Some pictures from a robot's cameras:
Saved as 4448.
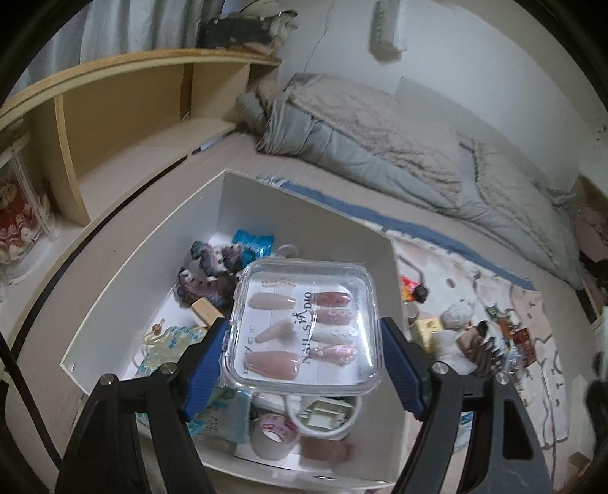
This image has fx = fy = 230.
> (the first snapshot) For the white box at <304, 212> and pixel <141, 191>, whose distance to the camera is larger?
pixel <141, 191>
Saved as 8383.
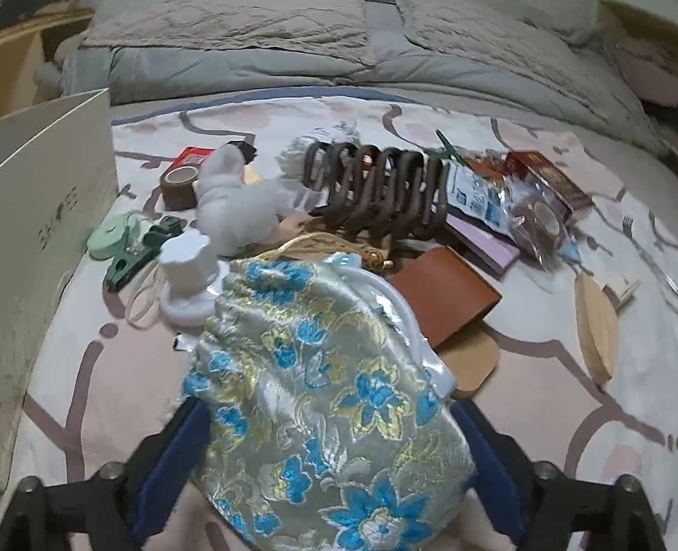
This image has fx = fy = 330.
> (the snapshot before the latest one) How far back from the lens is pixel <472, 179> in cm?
72.9 centimeters
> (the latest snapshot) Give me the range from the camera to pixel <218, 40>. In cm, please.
55.3 centimeters
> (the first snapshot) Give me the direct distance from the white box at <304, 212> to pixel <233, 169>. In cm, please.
34.1 centimeters
